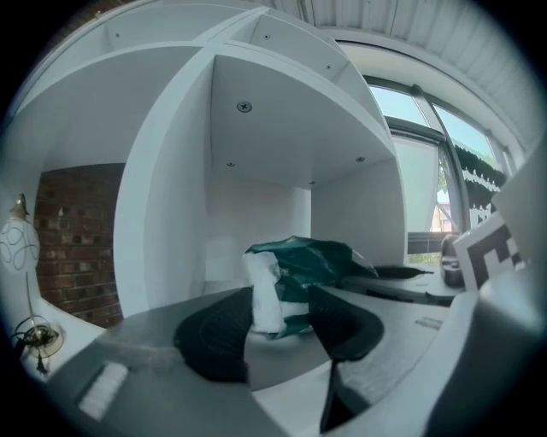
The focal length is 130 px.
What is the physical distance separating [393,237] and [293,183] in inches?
9.06

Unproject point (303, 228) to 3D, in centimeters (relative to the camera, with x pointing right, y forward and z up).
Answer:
(7.1, 33.3, -2.0)

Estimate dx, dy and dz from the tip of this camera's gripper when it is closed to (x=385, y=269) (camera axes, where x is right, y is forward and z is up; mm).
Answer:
(134, 23, -10)

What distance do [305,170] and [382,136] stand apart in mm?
139

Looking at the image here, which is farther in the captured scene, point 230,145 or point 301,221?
point 301,221

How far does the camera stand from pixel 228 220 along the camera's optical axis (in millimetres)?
261

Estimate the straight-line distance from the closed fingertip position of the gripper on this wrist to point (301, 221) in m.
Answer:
0.233

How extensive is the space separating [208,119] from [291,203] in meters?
0.250

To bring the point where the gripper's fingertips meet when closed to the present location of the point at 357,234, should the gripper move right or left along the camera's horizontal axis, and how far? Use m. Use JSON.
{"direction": "right", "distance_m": 0.139}

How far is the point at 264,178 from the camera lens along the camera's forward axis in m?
0.278

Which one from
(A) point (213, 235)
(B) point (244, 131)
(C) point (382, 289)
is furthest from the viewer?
(A) point (213, 235)

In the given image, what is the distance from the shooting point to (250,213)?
0.281m

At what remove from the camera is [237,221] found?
0.268m

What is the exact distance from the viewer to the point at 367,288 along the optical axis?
0.101 m

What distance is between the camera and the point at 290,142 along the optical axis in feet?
0.512

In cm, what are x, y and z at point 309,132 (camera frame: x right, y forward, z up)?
(4.0, 13.4, 10.5)

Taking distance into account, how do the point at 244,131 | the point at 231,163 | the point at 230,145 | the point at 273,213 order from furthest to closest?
the point at 273,213 → the point at 231,163 → the point at 230,145 → the point at 244,131

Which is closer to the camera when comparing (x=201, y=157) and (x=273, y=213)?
(x=201, y=157)

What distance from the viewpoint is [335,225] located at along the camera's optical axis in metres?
0.262

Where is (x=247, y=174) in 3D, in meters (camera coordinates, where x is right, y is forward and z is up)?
(-0.061, 0.256, 0.096)

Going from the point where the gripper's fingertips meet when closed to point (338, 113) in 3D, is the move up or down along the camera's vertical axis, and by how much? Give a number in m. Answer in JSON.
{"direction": "up", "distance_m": 0.161}

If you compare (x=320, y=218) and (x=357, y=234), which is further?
(x=320, y=218)

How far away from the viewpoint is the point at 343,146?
0.151 metres

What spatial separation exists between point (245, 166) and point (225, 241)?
156 mm

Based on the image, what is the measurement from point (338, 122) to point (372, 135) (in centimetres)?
5.0

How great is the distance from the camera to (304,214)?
1.100 feet

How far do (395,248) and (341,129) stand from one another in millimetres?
179
